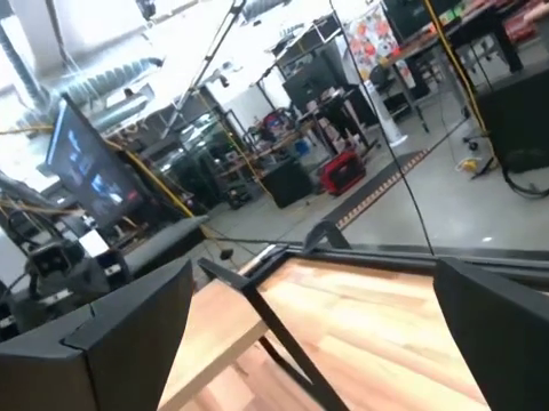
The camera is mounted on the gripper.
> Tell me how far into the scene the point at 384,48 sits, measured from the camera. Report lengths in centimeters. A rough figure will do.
462 cm
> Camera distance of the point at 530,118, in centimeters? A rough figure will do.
198 cm
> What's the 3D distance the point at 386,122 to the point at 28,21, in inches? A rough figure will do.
151 in
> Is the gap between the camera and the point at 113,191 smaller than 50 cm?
no
